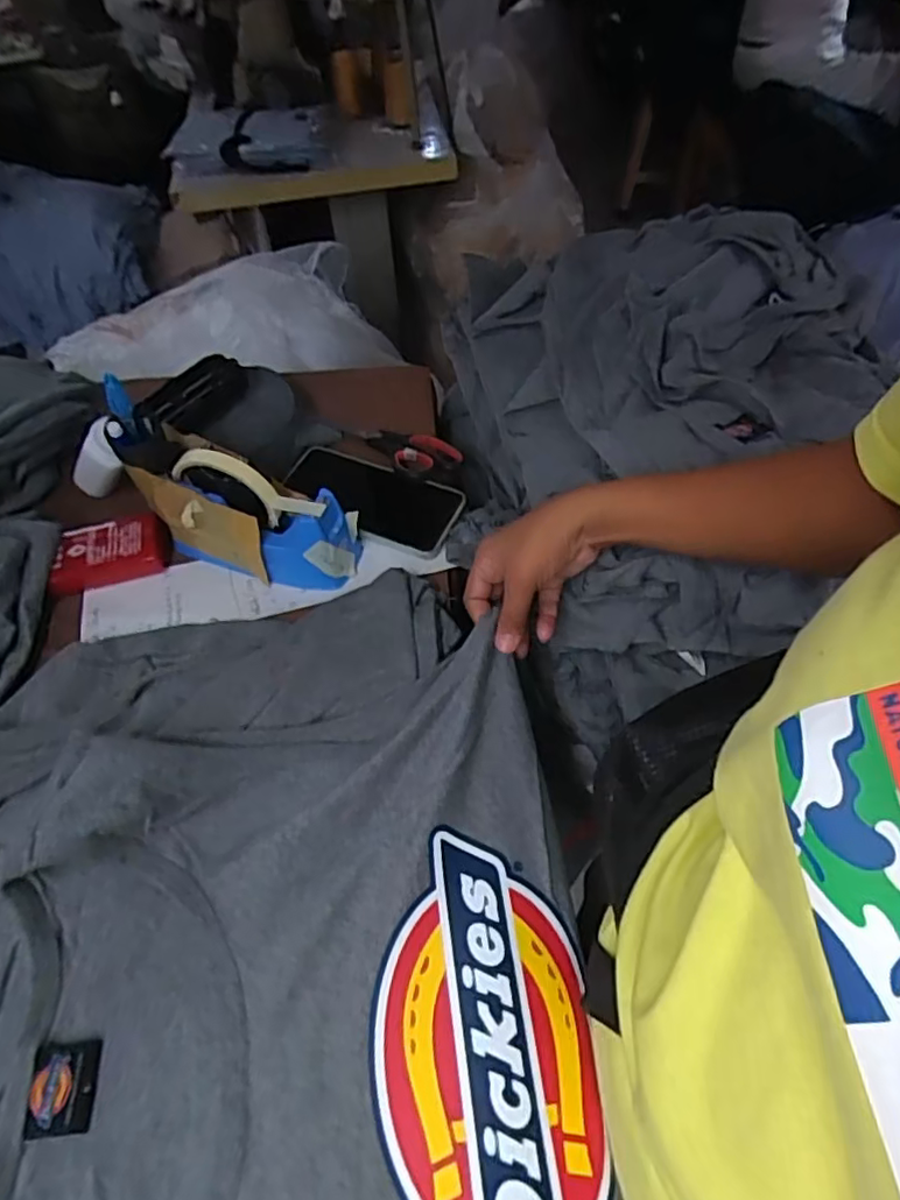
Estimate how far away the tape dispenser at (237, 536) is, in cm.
54.9
